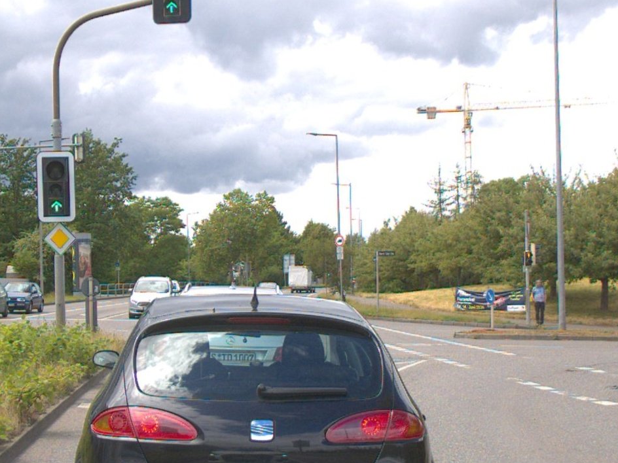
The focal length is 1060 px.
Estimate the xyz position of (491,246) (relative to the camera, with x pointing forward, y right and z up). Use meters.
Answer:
(56.76, 9.54, -0.77)

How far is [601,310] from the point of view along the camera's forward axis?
160 feet

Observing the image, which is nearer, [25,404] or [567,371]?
[25,404]

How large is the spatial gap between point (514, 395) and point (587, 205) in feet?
115

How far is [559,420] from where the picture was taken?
40.5 feet

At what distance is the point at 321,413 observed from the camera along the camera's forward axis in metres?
4.57

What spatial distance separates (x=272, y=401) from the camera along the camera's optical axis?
4567 mm

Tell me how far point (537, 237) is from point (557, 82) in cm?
1559

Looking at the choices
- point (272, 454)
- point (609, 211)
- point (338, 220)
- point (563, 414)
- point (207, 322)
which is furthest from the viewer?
point (338, 220)

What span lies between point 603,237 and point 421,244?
35106 mm

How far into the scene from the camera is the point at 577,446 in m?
10.4

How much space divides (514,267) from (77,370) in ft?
125

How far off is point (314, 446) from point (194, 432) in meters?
0.52

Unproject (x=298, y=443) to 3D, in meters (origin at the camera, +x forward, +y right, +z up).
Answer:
(4.54, -0.05, -0.87)

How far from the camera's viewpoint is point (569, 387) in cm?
1650

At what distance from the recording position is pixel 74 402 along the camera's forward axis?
12.8 metres

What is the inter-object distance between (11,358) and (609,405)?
777cm

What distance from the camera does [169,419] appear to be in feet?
14.9

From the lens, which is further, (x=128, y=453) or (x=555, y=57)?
(x=555, y=57)

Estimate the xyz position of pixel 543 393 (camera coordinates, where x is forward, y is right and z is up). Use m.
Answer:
(15.63, 3.38, -2.25)

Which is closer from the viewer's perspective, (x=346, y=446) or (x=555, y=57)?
(x=346, y=446)

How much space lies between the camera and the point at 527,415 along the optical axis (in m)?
12.9

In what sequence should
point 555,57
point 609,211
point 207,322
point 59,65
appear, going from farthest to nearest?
point 609,211 > point 555,57 > point 59,65 > point 207,322
